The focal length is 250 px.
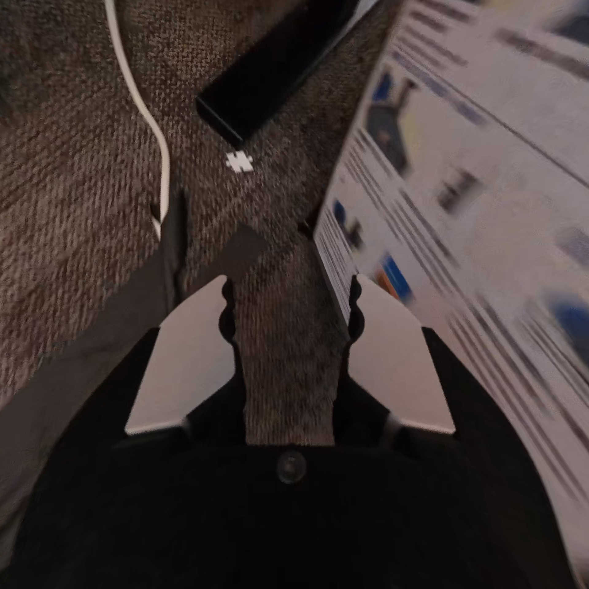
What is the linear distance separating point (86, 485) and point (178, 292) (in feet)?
0.97

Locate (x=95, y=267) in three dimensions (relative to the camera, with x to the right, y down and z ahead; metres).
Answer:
(-0.241, -0.033, 0.298)

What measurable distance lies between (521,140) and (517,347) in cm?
8.8

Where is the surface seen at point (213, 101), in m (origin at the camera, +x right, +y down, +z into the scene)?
(-0.109, -0.261, 0.333)

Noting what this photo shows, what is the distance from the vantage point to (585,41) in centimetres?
8.5

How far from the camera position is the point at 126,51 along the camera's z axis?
1.049 feet

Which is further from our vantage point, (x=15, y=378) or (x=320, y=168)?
(x=320, y=168)

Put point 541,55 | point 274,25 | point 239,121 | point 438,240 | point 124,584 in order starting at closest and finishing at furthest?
point 124,584, point 541,55, point 438,240, point 239,121, point 274,25

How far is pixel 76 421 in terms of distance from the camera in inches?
2.38

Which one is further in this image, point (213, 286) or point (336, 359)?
point (336, 359)

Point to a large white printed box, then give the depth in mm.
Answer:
[462, 223], 129 mm

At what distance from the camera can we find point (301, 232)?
38.6cm

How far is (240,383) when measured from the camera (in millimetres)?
73

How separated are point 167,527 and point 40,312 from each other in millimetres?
362

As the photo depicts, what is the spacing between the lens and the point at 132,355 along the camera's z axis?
7.8cm

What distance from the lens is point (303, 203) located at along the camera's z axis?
15.43 inches

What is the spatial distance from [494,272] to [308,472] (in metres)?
0.12

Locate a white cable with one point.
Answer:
(140, 105)

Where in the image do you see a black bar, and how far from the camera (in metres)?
[267,73], 0.362 metres

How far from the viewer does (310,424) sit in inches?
14.75
